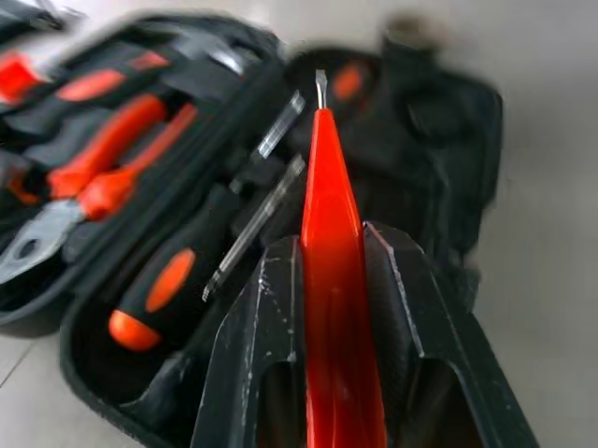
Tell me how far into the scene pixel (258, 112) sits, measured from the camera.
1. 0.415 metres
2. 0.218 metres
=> 2.
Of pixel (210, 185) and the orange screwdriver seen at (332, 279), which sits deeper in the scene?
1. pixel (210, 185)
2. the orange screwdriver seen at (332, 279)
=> 1.
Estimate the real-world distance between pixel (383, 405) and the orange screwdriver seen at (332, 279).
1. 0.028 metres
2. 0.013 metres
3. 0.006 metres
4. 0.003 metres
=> 1.
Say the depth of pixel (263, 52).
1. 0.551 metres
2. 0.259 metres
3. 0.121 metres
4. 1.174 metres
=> 2.
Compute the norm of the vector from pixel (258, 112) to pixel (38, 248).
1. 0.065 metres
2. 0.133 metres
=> 2.
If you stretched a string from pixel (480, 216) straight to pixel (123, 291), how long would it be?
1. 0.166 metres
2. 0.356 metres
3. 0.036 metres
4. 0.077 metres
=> 1.
